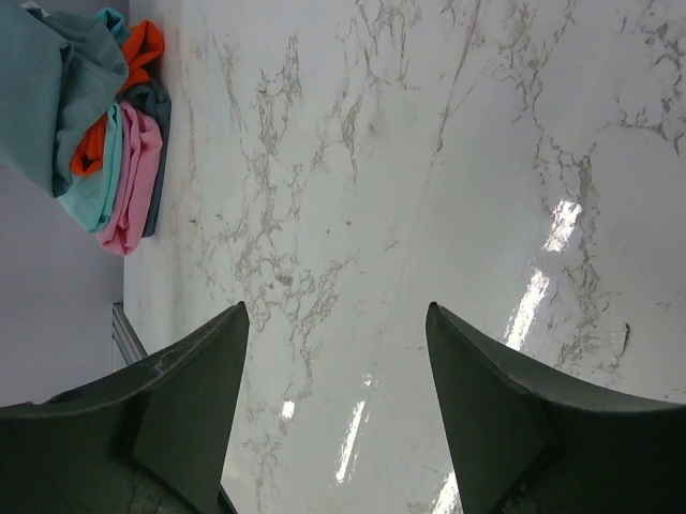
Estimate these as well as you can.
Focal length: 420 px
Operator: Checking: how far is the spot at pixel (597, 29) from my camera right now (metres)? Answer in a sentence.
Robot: The estimated depth of the spot at pixel (597, 29) from the camera is 0.162 metres.
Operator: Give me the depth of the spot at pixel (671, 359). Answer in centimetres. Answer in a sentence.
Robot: The range from the camera to the spot at pixel (671, 359) is 15.3 centimetres.
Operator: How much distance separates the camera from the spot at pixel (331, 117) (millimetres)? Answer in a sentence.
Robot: The spot at pixel (331, 117) is at a depth of 284 millimetres.
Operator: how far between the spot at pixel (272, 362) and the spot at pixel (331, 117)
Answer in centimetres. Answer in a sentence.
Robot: The real-world distance between the spot at pixel (272, 362) and the spot at pixel (331, 117) is approximately 21.5 centimetres.
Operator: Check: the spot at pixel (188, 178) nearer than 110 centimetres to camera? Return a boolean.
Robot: true
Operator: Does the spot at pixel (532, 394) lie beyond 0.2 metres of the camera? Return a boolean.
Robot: false
